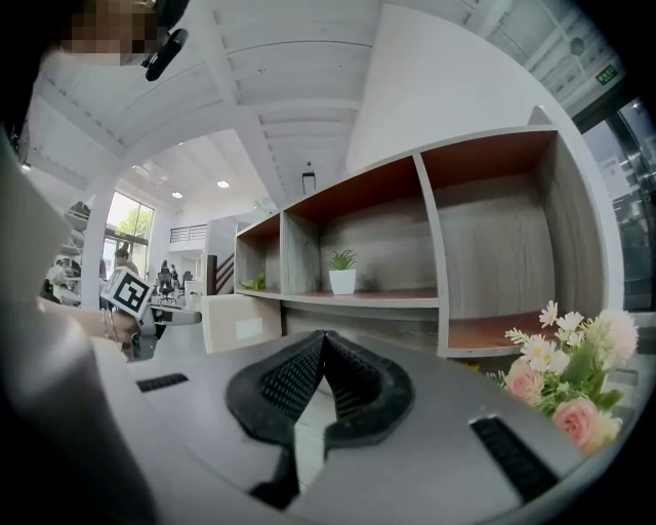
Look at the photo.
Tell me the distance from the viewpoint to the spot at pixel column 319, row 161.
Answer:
Roughly 222.4 centimetres from the viewpoint.
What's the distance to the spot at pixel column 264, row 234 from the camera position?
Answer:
The spot at pixel column 264, row 234 sits about 54.0 centimetres away.
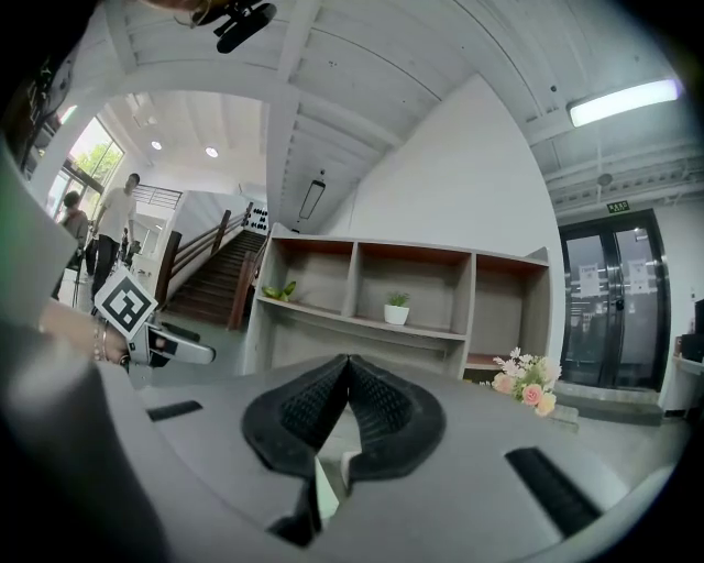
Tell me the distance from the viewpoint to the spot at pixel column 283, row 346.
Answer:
Roughly 57.8 centimetres from the viewpoint.
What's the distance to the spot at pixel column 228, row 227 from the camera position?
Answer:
The spot at pixel column 228, row 227 sits about 393.4 centimetres away.
